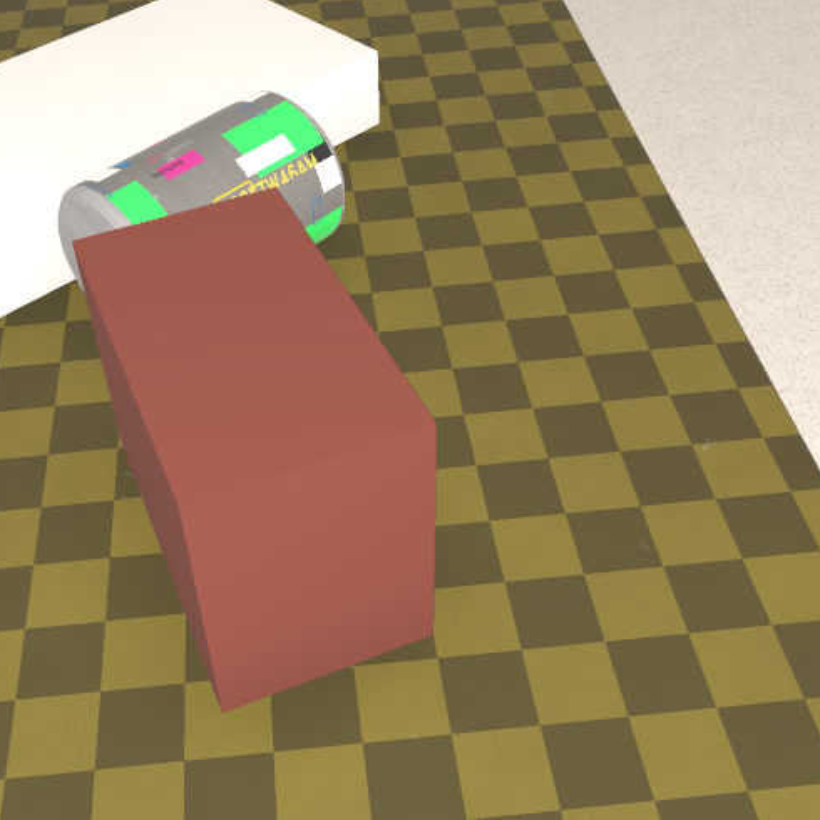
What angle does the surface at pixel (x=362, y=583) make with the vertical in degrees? 0 degrees
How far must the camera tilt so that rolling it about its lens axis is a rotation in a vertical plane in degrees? 44 degrees
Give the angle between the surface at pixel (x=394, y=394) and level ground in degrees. 0 degrees
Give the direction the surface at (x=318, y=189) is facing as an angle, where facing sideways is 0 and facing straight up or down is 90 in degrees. 15 degrees
